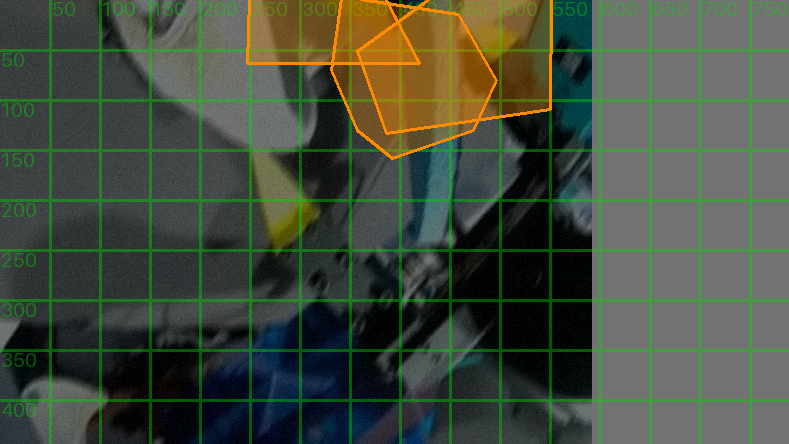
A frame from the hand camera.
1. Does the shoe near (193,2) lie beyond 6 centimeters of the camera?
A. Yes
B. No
A.
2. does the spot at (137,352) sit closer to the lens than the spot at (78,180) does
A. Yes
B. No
B.
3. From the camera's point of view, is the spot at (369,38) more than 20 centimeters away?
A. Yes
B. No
A.
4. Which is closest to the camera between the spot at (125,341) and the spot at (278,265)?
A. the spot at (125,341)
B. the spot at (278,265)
B.
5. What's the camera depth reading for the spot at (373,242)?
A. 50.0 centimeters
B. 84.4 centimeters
B.
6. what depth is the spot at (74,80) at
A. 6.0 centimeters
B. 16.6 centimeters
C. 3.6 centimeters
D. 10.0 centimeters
B.
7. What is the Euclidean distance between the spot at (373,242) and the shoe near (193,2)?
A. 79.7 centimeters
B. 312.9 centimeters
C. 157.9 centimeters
A.
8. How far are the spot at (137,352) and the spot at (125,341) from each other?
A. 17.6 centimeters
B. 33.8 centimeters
B.
